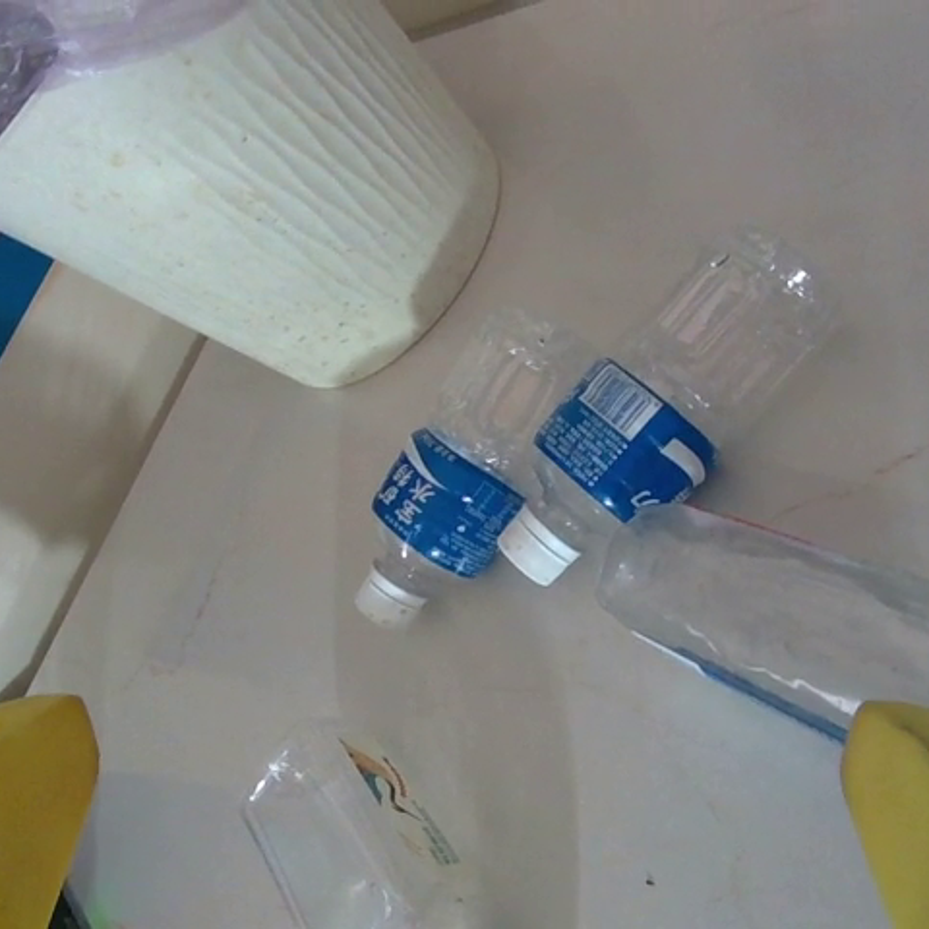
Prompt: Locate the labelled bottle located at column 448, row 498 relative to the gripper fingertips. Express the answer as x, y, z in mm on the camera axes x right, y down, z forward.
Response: -6, -19, 243

